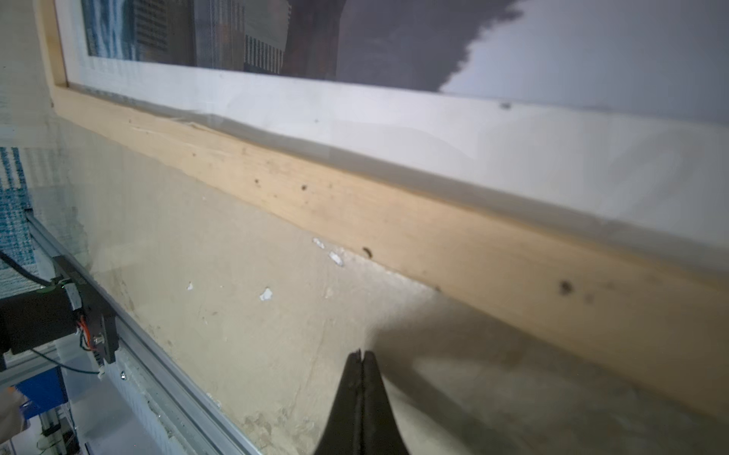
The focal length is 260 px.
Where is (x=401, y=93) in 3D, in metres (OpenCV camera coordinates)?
(0.012, -0.036, 0.075)

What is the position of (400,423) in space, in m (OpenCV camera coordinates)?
(0.015, 0.072, 0.099)

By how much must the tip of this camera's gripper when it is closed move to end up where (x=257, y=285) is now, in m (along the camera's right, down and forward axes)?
(-0.052, -0.021, 0.038)

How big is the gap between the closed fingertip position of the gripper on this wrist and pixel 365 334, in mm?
12

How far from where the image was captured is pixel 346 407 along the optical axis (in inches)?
2.69

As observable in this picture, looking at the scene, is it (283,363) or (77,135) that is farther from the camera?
(77,135)

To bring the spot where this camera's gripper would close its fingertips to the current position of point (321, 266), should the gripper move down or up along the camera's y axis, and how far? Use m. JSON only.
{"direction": "up", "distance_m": 0.034}

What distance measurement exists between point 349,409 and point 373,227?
45 mm

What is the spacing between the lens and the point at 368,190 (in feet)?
0.22

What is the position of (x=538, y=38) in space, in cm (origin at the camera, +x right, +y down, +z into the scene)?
(4.0, -3.9, 5.8)

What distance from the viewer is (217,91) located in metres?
0.11

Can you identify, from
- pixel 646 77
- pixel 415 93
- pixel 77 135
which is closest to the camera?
pixel 646 77

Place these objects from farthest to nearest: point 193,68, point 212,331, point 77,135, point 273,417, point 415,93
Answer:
point 77,135 > point 212,331 > point 273,417 > point 193,68 > point 415,93

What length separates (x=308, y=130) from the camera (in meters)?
0.09

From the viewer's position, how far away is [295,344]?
12.4cm

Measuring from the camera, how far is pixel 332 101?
3.38 inches

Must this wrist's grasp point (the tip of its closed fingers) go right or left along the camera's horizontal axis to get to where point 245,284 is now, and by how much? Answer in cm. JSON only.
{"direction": "left", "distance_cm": 6.0}

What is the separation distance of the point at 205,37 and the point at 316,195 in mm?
93

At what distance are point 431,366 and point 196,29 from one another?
16.1 cm

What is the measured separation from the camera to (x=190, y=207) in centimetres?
15.3

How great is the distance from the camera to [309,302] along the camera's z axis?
11.4 cm

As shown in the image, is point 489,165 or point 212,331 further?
point 212,331

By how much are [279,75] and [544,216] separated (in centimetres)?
9.5

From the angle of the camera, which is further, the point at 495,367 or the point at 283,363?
the point at 283,363

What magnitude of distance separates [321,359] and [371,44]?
0.383 ft

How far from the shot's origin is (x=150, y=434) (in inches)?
11.41

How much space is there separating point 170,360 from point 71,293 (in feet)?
0.68
